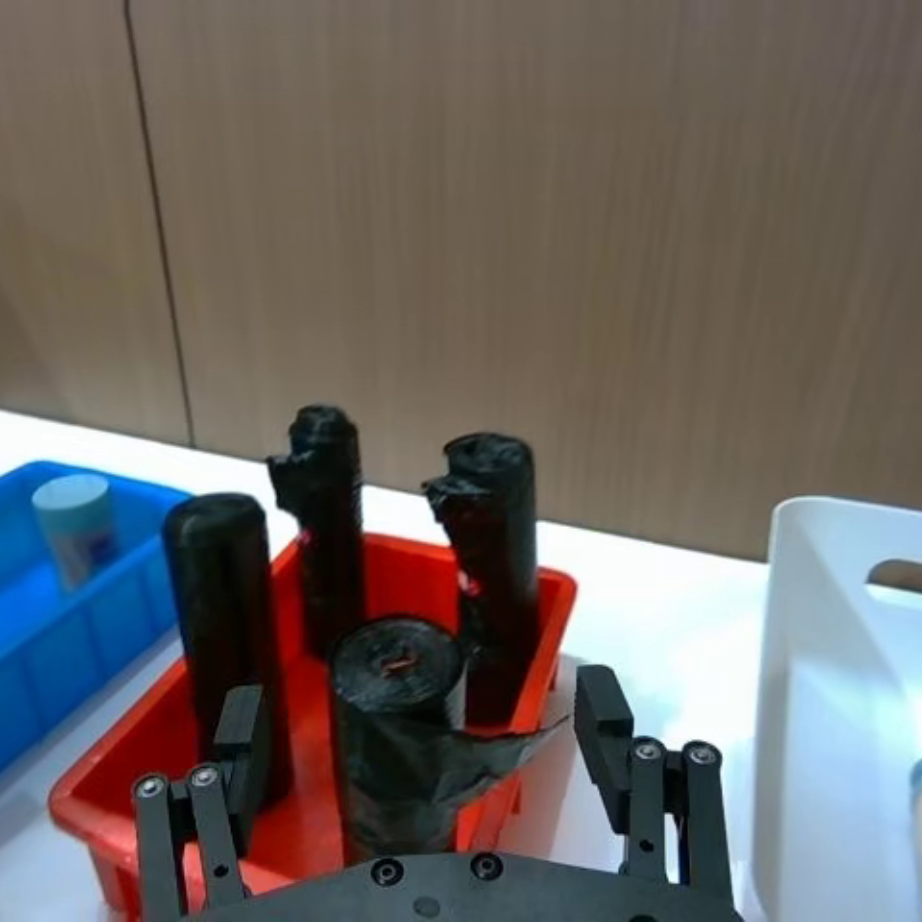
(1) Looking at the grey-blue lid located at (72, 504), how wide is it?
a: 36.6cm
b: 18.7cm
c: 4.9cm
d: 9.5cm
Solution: c
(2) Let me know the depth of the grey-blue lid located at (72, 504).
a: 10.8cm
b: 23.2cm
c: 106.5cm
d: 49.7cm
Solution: d
